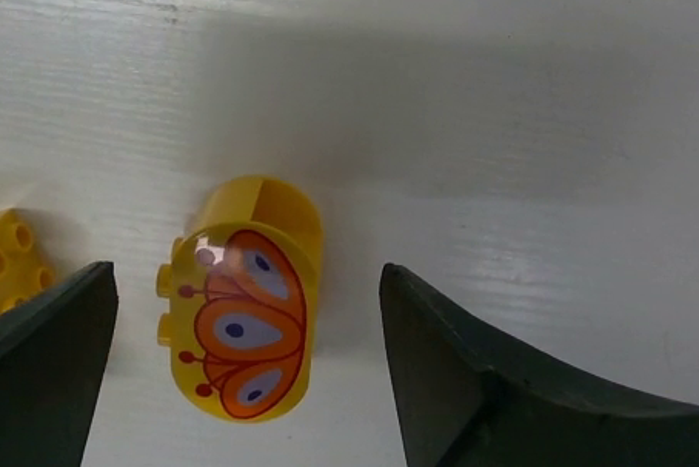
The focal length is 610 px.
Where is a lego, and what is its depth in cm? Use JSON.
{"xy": [240, 281], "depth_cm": 15.0}
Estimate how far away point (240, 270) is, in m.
0.150
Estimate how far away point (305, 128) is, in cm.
16.6
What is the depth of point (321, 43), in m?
0.157
